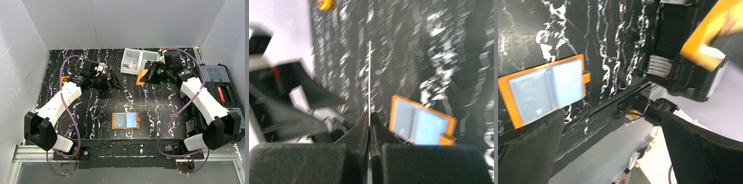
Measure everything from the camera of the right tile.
I need the distance between the fingertips and the open card holder @ [503, 92].
(A) 416 mm
(B) 198 mm
(C) 1822 mm
(D) 870 mm
B
